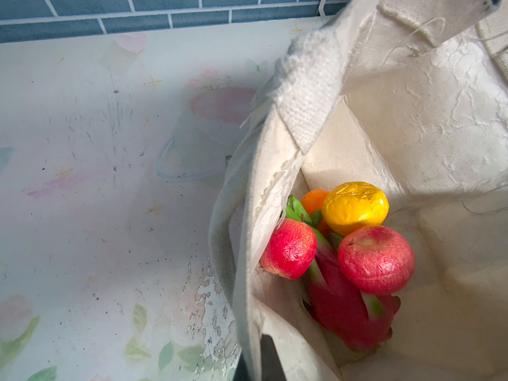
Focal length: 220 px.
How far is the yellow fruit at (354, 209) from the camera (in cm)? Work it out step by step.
Actual size ≈ 4.3 cm
Opposite edges: (347, 182), (360, 227)
Size in pixels = √((360 − 347)² + (227 − 182)²) = 47 px
Distance from the camera = focal length × actual size / size in pixels = 220 × 4.3 / 47 = 20.1 cm
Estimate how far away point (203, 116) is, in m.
0.376
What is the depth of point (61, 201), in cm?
30.0
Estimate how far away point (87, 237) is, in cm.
29.1
